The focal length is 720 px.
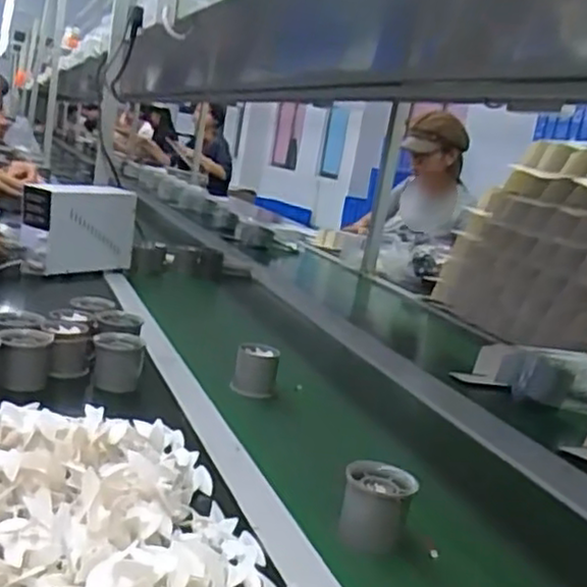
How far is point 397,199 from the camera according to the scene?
7.741 ft

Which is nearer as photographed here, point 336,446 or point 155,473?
point 155,473

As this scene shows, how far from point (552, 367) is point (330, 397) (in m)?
0.34

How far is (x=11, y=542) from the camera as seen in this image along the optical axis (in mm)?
409

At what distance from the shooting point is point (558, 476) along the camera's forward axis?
30.08 inches

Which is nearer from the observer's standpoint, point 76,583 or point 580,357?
point 76,583

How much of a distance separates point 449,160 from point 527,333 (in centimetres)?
114.9

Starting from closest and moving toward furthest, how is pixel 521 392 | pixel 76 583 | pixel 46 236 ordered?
pixel 76 583 < pixel 521 392 < pixel 46 236

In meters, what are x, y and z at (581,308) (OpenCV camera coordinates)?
(0.497, 0.028, 1.270)

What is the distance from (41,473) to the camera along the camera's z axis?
48.4 centimetres

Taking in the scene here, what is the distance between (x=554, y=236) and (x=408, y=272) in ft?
2.04

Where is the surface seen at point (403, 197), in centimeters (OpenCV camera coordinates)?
(34.6, -30.0, 234.5)

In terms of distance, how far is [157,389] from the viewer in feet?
2.64

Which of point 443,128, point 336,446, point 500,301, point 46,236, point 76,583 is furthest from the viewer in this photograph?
point 443,128

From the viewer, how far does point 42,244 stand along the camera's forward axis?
48.72 inches

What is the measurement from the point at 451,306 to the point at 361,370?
58.1 centimetres

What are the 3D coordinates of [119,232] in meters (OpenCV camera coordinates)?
(-0.327, -0.112, 1.371)

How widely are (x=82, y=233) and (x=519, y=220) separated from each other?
0.82 m

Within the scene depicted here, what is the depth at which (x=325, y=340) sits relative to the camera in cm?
121.7

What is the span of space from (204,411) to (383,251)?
1.29 m

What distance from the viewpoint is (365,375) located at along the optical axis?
105.0 centimetres

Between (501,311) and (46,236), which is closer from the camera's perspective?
(46,236)

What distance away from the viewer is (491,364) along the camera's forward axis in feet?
3.57
